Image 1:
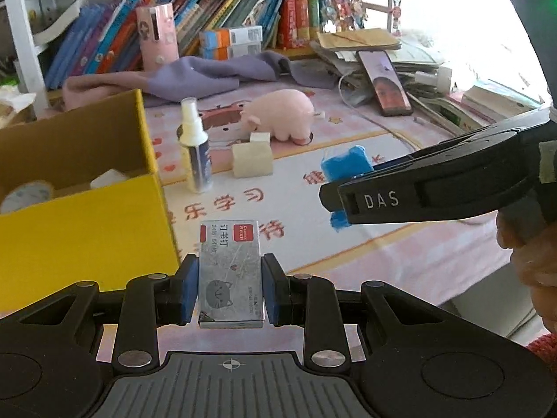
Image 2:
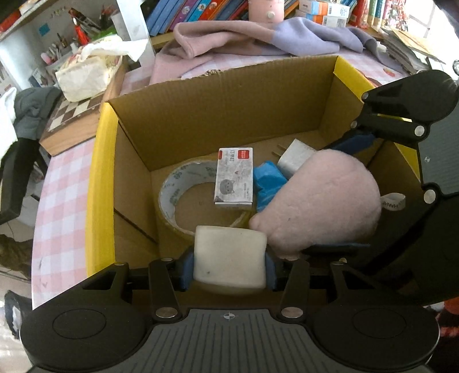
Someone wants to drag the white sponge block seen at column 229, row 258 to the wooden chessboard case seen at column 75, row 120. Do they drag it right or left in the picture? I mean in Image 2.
left
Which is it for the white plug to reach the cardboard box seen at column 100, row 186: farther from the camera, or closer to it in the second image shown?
closer
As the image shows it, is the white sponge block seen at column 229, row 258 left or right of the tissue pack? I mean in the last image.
right
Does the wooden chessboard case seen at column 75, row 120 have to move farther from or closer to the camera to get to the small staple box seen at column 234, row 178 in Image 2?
closer
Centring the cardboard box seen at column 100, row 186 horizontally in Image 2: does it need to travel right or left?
right
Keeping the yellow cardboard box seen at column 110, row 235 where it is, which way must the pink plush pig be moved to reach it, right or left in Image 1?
left
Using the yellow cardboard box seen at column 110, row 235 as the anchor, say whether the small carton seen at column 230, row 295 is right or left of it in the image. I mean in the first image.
right
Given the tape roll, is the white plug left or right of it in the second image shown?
right
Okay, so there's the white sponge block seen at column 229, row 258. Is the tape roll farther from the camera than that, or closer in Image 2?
farther
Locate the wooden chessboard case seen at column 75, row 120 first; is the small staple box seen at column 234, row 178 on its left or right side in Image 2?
right
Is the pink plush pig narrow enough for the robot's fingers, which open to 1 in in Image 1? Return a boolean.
false
